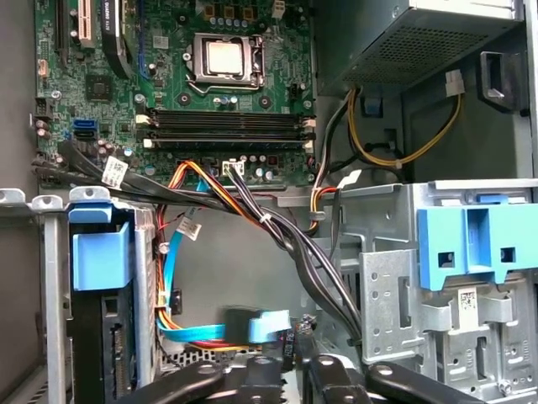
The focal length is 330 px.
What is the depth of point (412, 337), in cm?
18.7
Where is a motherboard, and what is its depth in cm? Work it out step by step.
Location: (155, 84)
Opposite edges: (36, 94), (313, 94)
Apparent size = 313 - 36 = 277 px
True size ≈ 24.6 cm
Distance = focal length · true size / apparent size = 330 · 24.6 / 277 = 29.3 cm
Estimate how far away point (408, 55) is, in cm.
26.0
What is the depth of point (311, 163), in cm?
32.3
